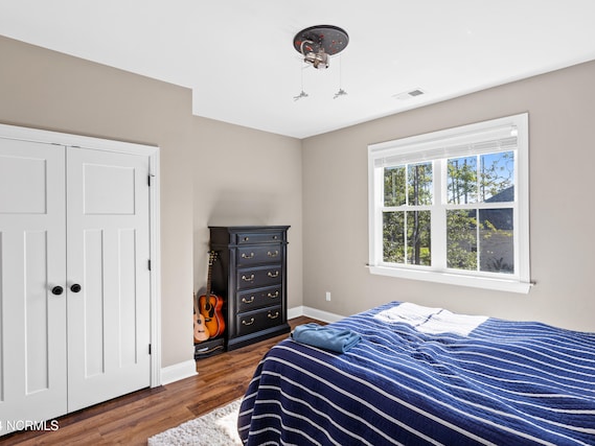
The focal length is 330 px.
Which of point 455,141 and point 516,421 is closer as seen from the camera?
point 516,421

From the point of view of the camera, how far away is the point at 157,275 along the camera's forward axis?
290cm

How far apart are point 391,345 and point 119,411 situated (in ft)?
6.93

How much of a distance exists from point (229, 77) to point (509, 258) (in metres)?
3.02

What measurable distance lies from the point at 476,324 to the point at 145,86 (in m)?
3.22

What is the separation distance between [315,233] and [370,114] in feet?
5.95

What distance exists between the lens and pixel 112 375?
105 inches

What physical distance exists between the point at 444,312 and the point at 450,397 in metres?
1.28

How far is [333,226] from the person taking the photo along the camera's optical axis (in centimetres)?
454

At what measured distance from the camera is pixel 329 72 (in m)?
2.76

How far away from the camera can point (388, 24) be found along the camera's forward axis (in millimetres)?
2085

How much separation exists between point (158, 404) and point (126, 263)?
3.77 ft

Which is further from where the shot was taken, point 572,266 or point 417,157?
point 417,157

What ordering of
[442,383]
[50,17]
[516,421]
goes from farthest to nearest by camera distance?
[50,17] > [442,383] > [516,421]

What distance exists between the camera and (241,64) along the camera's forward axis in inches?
104

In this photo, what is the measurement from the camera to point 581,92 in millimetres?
2586

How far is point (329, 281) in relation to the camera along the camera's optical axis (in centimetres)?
459

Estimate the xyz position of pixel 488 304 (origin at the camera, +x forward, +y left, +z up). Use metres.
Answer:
(3.12, -1.81, -0.77)

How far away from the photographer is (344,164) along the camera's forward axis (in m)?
4.38

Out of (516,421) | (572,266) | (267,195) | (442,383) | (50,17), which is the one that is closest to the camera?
(516,421)

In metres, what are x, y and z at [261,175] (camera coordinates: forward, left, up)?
(4.50, 0.48, 0.64)

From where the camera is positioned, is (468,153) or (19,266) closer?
(19,266)

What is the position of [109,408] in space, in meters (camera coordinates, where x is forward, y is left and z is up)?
(2.54, 1.44, -1.43)
